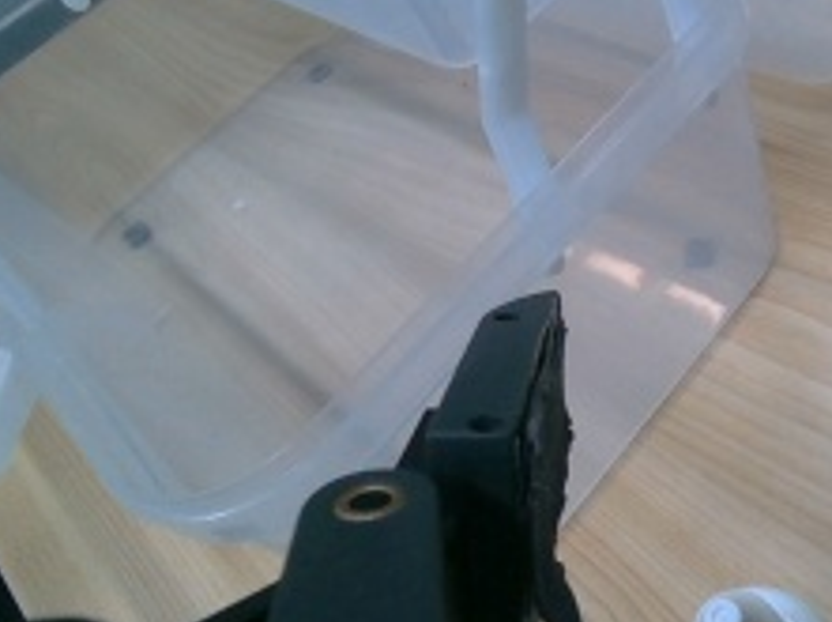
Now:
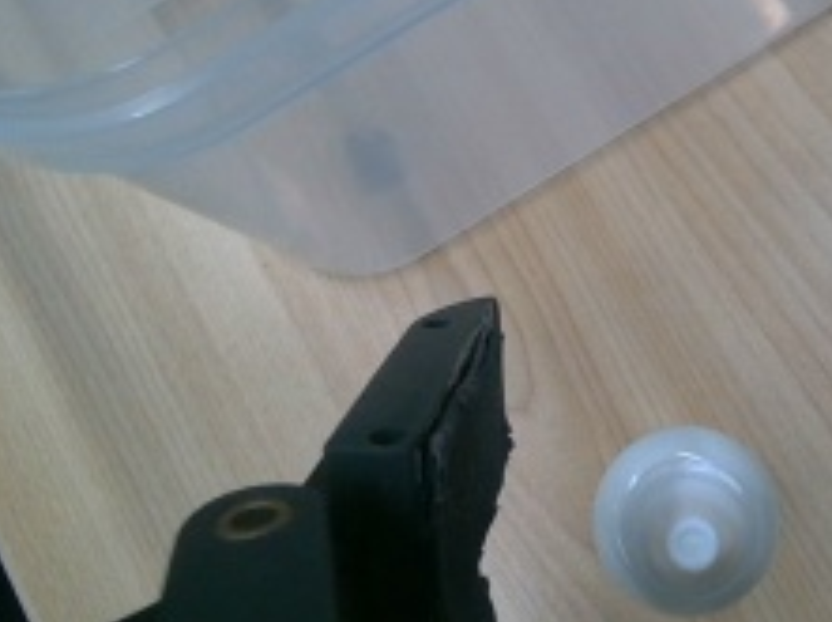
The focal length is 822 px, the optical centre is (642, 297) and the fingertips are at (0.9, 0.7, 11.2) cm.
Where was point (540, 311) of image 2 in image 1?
[619, 588]
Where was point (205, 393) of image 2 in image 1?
out of view
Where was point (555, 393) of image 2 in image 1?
out of view
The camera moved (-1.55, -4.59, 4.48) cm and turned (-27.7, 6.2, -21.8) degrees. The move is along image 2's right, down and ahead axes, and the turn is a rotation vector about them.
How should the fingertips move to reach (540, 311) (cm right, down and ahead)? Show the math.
Match in image 1: (619, 588)
Lens distortion: small
Corrected for the turn = (619, 588) rotated by (27.7, -6.2, 21.8) degrees = (504, 143)
Shift in y = 143 - 311 = -168 px
Pixels from centre = 143 - 297 = -154 px
Depth = (focal length * move down - pixels from centre * move ahead) / shift = (822 * (-4.59) - (-154) * 4.48) / (-168) = (-3772.98 - (-689.92)) / (-168) = -3083.06 / (-168) = 18.4 cm
Right of the camera = (x - centre x) * depth / focal length = (540 - 642) * 18.4 / 822 = -2.3 cm
Down from the camera = (y - centre y) * depth / focal length = (311 - 297) * 18.4 / 822 = 0.3 cm
From the fingertips = (right, down, depth) - fingertips = (-2.3, 0.3, 18.4) - (0.9, 0.7, 11.2) = (-3.2, -0.4, 7.2) cm
Between the fingers? no
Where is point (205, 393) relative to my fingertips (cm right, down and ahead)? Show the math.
Match in image 1: out of view, so can't triangulate
Depth by eye ~ 18.7 cm
Right of the camera = (x - centre x) * depth / focal length = (205 - 642) * 18.7 / 822 = -9.9 cm
Down from the camera = (y - centre y) * depth / focal length = (393 - 297) * 18.7 / 822 = 2.2 cm
From the fingertips = (right, down, depth) - fingertips = (-9.9, 2.2, 18.7) - (0.9, 0.7, 11.2) = (-10.8, 1.5, 7.5) cm
Between the fingers? no
